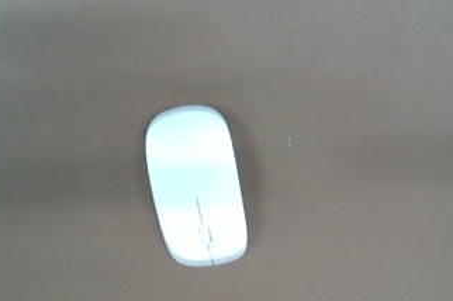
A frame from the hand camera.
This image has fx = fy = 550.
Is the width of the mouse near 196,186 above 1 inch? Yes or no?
Yes
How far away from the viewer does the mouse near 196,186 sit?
14.2 inches
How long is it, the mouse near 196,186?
4.5 inches
